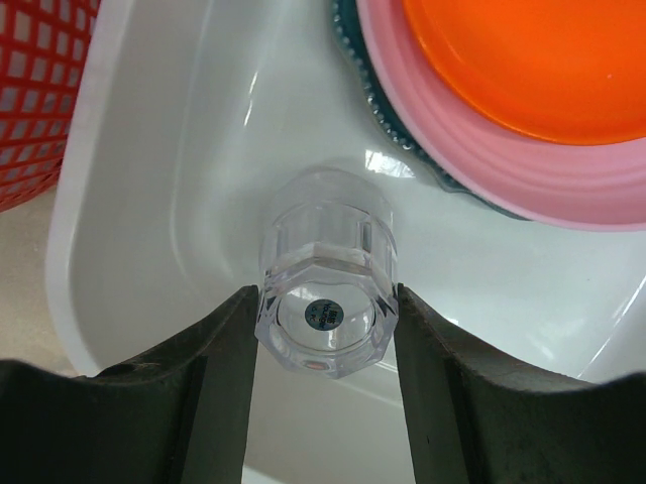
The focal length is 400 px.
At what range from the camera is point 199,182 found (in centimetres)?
18.3

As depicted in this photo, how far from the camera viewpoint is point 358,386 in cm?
21.2

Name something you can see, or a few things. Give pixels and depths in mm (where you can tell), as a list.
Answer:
- white tub (192, 151): 173 mm
- clear glass (325, 242)

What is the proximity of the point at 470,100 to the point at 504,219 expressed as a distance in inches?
2.93

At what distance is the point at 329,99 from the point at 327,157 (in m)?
0.03

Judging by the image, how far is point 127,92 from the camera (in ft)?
0.39

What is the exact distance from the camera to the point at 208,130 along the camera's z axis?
0.18m

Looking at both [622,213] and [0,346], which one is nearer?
[622,213]

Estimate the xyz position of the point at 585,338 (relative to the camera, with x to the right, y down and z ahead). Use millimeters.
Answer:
(140, 50, 216)

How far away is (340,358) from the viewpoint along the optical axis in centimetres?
13.7

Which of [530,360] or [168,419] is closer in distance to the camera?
[168,419]

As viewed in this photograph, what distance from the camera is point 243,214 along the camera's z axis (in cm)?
19.9

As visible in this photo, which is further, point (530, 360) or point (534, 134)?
point (530, 360)

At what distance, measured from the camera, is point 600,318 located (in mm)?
213

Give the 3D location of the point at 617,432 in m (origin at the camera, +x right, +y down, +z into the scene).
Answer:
(0.027, 0.017, 0.037)

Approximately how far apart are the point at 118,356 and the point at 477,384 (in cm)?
12.8

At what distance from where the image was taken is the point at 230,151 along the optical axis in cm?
18.8

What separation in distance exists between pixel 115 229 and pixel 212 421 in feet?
0.28
